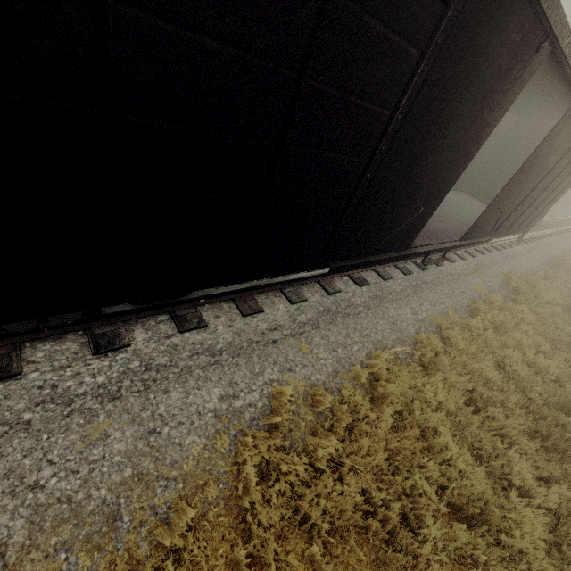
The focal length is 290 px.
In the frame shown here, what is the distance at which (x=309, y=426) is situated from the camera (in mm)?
4109

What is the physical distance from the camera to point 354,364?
502cm

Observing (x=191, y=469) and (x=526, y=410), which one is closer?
(x=191, y=469)

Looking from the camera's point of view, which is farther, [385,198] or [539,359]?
[539,359]

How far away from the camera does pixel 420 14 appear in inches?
95.7

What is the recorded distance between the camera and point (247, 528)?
3.15 m

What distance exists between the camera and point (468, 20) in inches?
108

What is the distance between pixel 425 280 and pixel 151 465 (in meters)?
7.76

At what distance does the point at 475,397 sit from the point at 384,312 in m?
2.36

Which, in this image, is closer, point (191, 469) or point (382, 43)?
point (382, 43)

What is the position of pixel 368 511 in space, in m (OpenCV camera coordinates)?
(1.09, 2.99, 3.77)

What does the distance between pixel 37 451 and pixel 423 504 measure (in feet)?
15.8

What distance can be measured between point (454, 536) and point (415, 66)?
210 inches

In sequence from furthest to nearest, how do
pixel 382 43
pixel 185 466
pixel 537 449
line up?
pixel 537 449, pixel 185 466, pixel 382 43

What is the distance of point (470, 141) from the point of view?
4.31 m

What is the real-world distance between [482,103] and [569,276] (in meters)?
17.3

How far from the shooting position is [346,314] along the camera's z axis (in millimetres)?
5867

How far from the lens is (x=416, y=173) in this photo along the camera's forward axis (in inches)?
160

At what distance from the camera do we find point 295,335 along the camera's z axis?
497cm

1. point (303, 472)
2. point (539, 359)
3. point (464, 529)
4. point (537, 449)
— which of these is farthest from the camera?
point (539, 359)

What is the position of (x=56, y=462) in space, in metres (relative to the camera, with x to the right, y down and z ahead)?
(-2.17, 1.68, 2.70)

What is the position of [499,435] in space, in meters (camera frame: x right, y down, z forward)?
(3.98, 2.80, 5.32)

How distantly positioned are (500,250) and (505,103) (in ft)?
36.6
